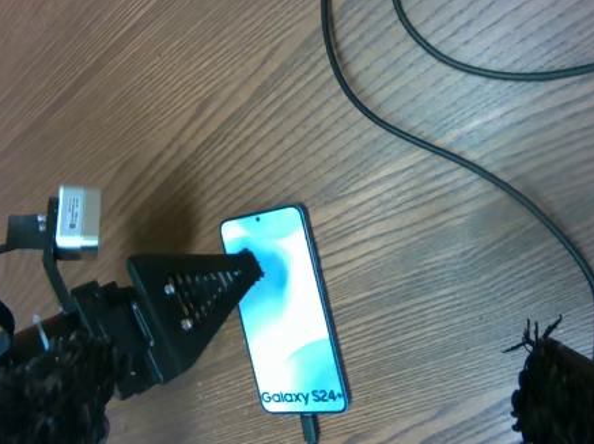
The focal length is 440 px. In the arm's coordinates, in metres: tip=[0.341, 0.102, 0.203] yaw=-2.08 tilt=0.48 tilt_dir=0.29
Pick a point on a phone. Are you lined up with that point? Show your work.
Phone: at (288, 329)
Where the gripper would land: (436, 219)
Gap right in the image ~ -0.107 m
Gap up in the image ~ -0.091 m
Image right, in the arm's axes = (cos(yaw), sin(yaw)) = (cos(-2.08), sin(-2.08)) = (-0.487, -0.873)
Image up, in the arm's axes = (-sin(yaw), cos(yaw)) = (0.873, -0.487)
Move = gap right * image right + gap up * image up = -0.107 * (-0.487, -0.873) + (-0.091) * (0.873, -0.487) = (-0.027, 0.138) m
Goal = tip + move = (0.341, 0.102) + (-0.027, 0.138) = (0.314, 0.240) m
Distance to move = sqrt((-0.027)**2 + 0.138**2) = 0.141 m
Lined up (within 0.02 m)? 0.141 >= 0.02, so no
